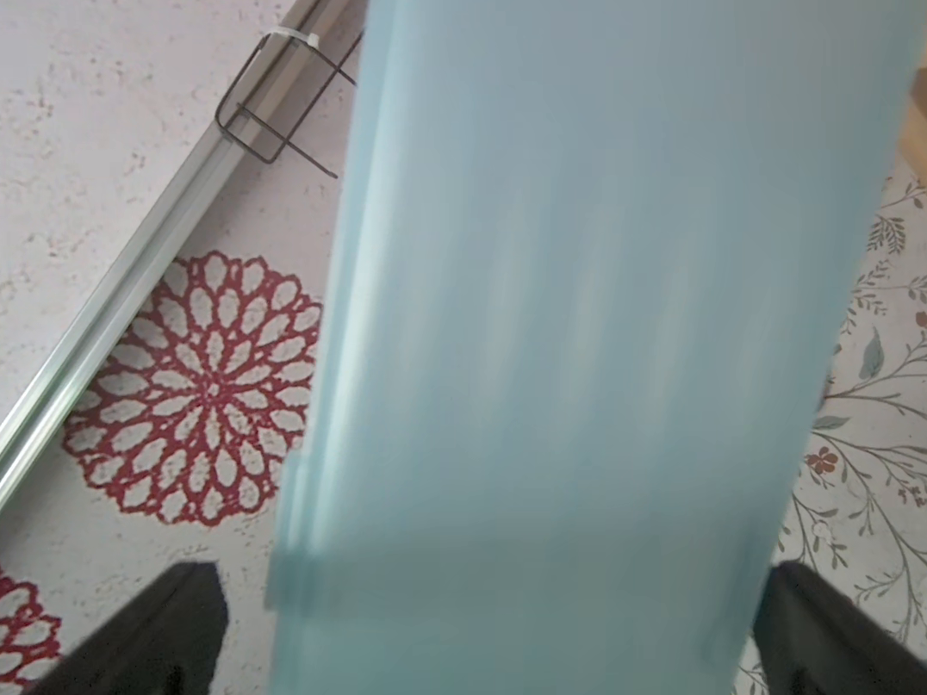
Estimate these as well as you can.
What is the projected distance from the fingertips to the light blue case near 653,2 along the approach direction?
Around 20 millimeters to go.
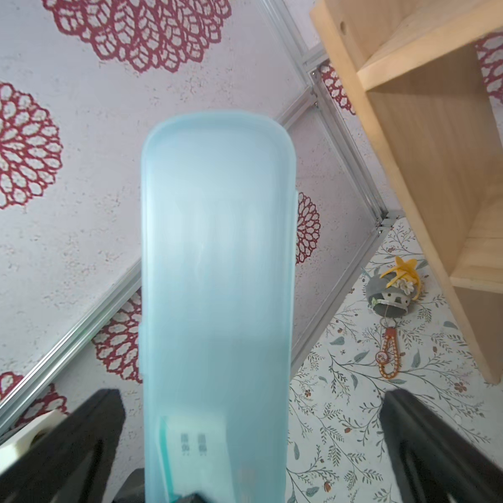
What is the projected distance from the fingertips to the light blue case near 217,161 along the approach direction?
Around 61 millimeters to go.
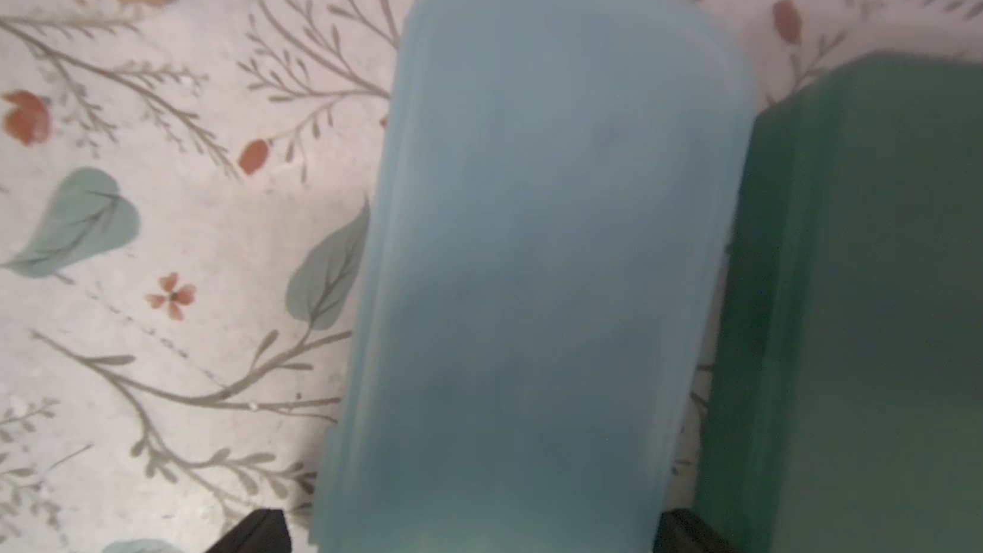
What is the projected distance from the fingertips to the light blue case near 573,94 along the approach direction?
Around 44 millimeters to go.
